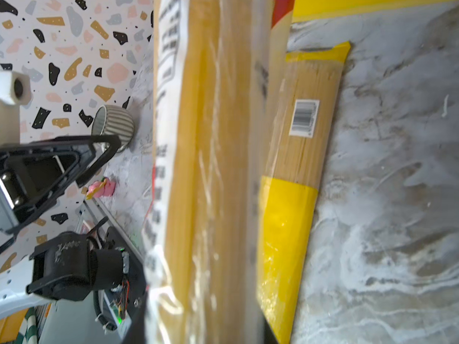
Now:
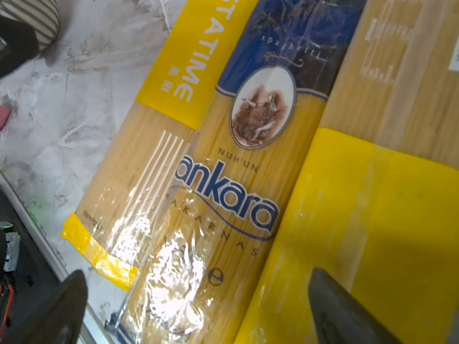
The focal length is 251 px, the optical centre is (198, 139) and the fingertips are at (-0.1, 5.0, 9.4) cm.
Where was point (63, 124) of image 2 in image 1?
[142, 186]
